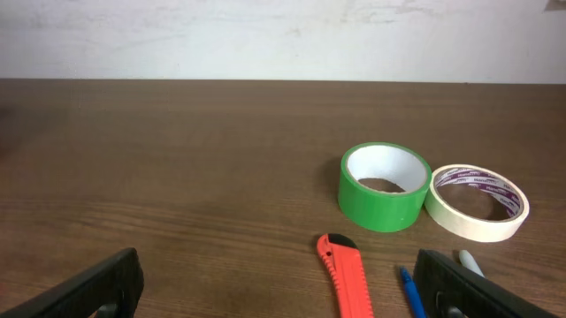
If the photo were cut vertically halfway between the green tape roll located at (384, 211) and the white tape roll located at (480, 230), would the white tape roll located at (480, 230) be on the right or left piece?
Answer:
right
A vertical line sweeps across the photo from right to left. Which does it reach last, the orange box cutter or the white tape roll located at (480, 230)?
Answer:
the orange box cutter
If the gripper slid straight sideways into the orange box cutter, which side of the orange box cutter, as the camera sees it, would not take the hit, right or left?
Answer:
right
